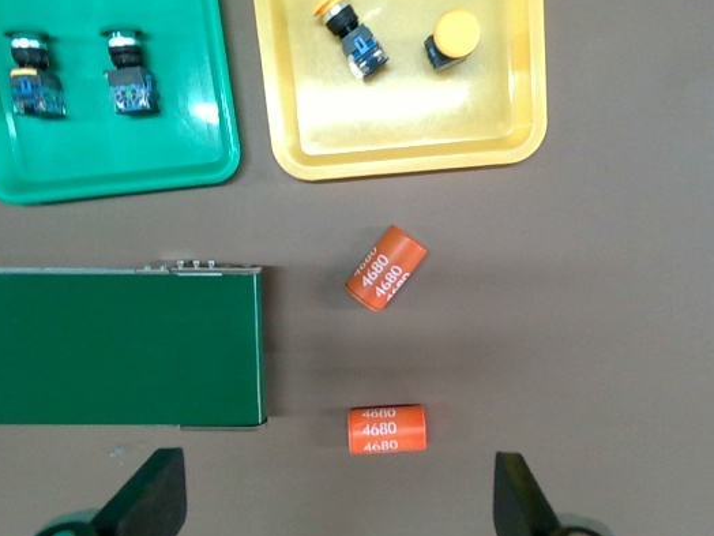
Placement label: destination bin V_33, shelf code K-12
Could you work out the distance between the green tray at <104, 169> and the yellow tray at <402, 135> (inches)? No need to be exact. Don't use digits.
Twelve inches
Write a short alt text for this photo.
Colored trays, push buttons and orange cylinders on a grey surface
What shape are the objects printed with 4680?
Short cylinders
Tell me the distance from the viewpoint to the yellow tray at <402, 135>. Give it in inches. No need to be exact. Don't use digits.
Twenty-one inches
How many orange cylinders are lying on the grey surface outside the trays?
There are two orange cylinders.
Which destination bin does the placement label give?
V_33
